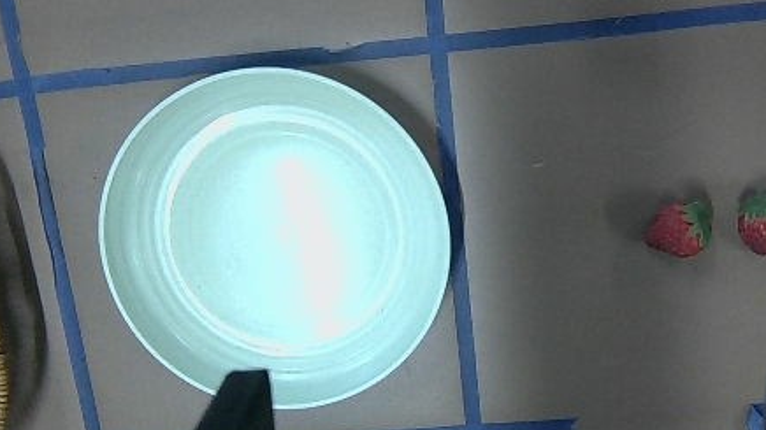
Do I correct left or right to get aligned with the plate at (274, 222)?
Left.

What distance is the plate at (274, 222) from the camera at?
Around 47.0 cm.

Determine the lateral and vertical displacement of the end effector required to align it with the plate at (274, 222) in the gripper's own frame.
Left 12.3 cm / down 4.2 cm.

